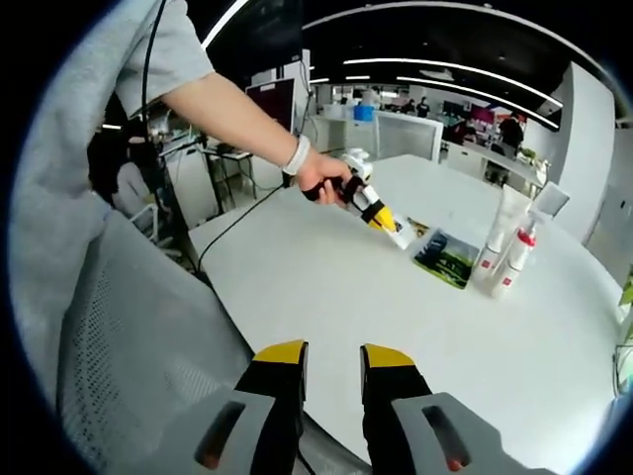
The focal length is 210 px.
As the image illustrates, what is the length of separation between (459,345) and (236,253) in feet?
1.381

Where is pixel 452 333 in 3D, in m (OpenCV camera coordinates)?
(0.181, 0.127, 0.252)

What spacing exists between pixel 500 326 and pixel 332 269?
1.049 ft

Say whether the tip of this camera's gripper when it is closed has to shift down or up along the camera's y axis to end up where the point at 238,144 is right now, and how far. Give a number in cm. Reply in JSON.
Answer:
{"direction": "up", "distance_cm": 21.5}

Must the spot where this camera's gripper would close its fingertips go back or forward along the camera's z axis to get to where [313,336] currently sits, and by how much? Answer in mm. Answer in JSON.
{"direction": "forward", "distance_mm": 133}

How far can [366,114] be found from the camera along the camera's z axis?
2.486m

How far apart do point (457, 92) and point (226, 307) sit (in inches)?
230.35

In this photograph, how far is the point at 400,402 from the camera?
0.054 metres

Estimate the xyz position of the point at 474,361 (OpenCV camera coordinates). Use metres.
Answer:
(0.204, 0.161, 0.211)

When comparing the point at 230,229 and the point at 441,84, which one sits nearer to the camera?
the point at 230,229

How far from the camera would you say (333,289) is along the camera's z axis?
0.324 meters

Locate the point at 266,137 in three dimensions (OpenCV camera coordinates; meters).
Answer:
(-0.098, -0.172, 0.281)

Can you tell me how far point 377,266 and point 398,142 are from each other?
1.093 m

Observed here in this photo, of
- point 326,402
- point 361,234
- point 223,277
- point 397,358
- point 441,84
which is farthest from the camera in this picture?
point 441,84

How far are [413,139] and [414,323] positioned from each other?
1166 millimetres

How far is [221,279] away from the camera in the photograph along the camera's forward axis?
0.334 m

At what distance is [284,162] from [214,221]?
288 mm

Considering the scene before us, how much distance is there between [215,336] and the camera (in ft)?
0.782

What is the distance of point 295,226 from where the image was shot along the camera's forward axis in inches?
18.09

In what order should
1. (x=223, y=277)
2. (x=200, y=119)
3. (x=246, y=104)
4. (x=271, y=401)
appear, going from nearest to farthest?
(x=271, y=401)
(x=200, y=119)
(x=246, y=104)
(x=223, y=277)

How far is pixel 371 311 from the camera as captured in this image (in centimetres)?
29.2

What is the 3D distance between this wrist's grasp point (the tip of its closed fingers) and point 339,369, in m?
0.134

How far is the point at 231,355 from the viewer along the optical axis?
23.2 cm

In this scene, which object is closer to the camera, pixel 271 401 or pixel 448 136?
pixel 271 401

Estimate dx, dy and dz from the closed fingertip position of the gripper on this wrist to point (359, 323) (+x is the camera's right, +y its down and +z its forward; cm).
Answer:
(3.0, 5.0, 15.0)

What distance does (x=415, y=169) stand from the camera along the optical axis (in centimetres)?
82.4

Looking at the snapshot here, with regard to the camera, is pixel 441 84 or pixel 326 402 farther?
pixel 441 84
